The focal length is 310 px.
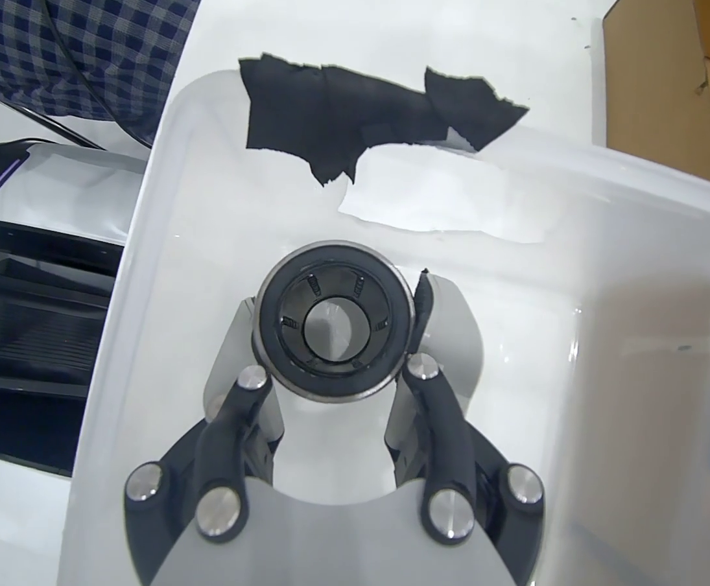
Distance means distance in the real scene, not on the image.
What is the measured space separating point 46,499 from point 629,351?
1.998 ft

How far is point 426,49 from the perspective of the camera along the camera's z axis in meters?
0.187

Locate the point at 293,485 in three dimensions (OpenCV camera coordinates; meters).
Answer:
(-0.032, 0.097, 0.152)

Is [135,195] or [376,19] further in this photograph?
[135,195]

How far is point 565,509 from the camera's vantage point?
0.151 metres

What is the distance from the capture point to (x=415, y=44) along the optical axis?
0.187m

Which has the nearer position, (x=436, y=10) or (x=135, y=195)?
(x=436, y=10)

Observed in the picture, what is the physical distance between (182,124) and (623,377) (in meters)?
0.197

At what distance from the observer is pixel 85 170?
15.95 inches

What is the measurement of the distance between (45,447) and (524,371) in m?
0.581

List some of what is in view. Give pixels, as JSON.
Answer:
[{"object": "bearing", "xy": [334, 322]}]

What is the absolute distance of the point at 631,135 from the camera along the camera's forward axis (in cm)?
16.1

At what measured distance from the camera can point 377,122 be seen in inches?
3.01

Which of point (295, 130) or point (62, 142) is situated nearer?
point (295, 130)

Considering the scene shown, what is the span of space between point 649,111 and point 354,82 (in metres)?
0.175

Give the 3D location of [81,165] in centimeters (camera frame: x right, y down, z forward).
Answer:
(-38.4, -17.9, 40.8)

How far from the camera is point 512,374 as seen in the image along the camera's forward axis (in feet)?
0.536

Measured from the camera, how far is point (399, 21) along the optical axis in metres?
0.189
